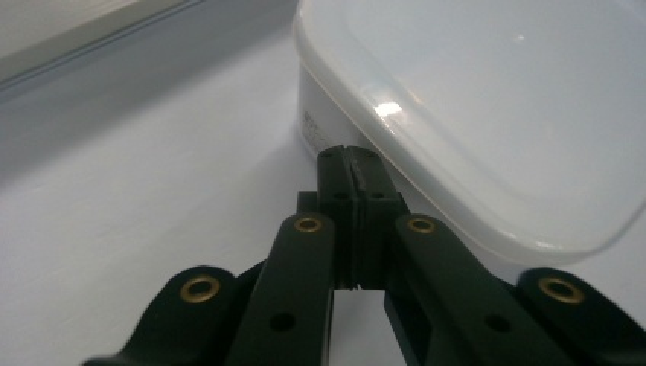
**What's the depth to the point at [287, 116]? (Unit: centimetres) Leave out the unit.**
15.7

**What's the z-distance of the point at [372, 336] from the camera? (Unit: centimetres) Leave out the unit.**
12.0

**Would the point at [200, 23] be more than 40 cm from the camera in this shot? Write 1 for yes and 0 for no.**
0

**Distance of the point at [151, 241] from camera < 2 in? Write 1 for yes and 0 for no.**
0

